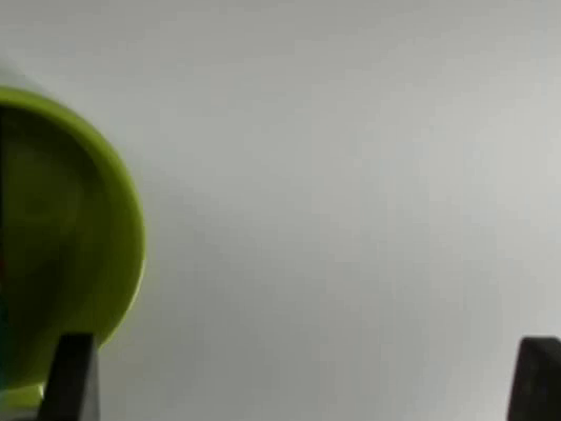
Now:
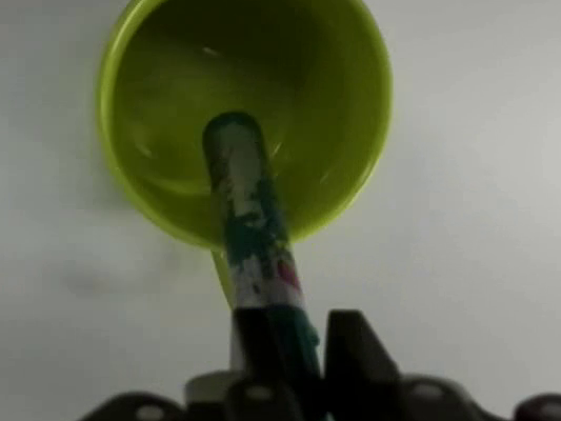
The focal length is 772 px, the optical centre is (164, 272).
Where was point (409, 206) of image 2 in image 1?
[201, 292]
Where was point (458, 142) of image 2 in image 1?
[252, 234]
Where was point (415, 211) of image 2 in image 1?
[206, 297]
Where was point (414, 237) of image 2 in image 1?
[204, 321]
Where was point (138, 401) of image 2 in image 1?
on the gripper
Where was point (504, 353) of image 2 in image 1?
out of view
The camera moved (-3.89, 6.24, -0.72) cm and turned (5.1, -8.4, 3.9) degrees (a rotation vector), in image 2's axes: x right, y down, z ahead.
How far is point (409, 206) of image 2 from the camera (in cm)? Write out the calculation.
Same point in image 1: (201, 292)
Lens distortion: small
With the camera's turn undone = (201, 292) rotated by (-5.1, 8.4, -3.9) degrees = (320, 356)
Shift in y = 356 - 206 = 150 px
Pixels from centre = 356 - 272 = 84 px
Depth = (focal length * move down - pixels from centre * move ahead) / shift = (772 * 6.24 - 84 * (-0.72)) / 150 = (4817.28 - (-60.48)) / 150 = 4877.76 / 150 = 32.5 cm
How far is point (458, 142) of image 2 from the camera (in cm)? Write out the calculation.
Same point in image 1: (252, 234)
Lens distortion: small
With the camera's turn undone = (252, 234) rotated by (-5.1, 8.4, -3.9) degrees = (369, 293)
Shift in y = 293 - 142 = 151 px
Pixels from centre = 293 - 272 = 21 px
Depth = (focal length * move down - pixels from centre * move ahead) / shift = (772 * 6.24 - 21 * (-0.72)) / 151 = (4817.28 - (-15.12)) / 151 = 4832.4 / 151 = 32.0 cm
